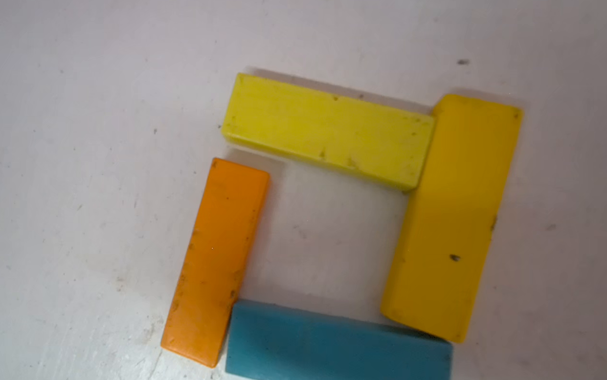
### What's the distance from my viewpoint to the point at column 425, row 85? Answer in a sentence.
The camera sees the point at column 425, row 85 at a depth of 17.1 cm.

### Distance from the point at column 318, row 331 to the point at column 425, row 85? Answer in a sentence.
The point at column 425, row 85 and the point at column 318, row 331 are 11.9 cm apart.

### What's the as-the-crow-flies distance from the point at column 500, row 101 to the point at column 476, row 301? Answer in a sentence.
The direct distance between the point at column 500, row 101 and the point at column 476, row 301 works out to 8.5 cm.

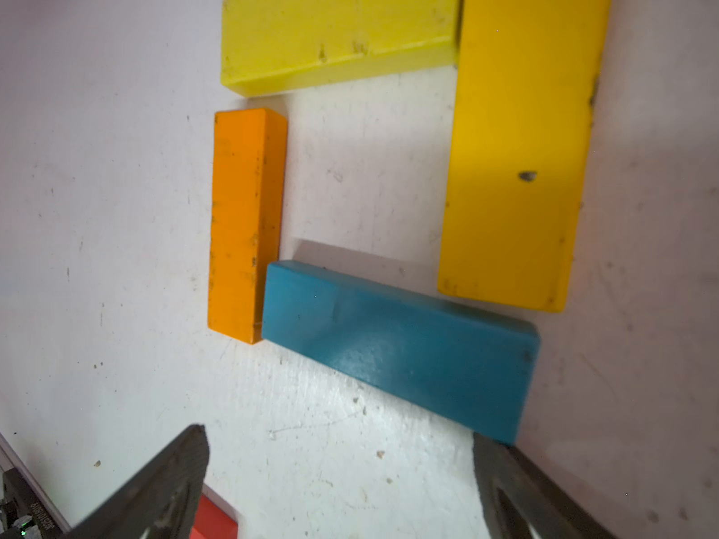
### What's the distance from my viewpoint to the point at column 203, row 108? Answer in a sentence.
The camera sees the point at column 203, row 108 at a depth of 14.5 cm.

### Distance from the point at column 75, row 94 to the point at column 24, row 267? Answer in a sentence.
The point at column 24, row 267 and the point at column 75, row 94 are 17.7 cm apart.

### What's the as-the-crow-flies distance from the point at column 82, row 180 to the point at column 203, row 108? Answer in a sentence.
The direct distance between the point at column 82, row 180 and the point at column 203, row 108 works out to 13.6 cm.

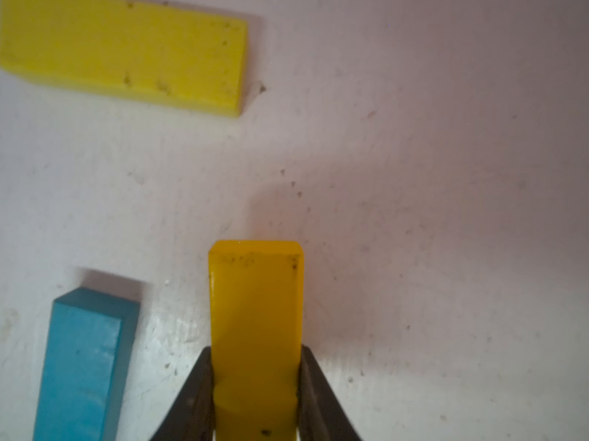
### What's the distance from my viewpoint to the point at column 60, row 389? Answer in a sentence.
The camera sees the point at column 60, row 389 at a depth of 9.0 cm.

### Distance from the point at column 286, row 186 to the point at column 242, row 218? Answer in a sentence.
The point at column 242, row 218 and the point at column 286, row 186 are 2.2 cm apart.

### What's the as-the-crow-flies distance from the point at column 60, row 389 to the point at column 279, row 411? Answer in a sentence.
The direct distance between the point at column 60, row 389 and the point at column 279, row 411 works out to 9.1 cm.

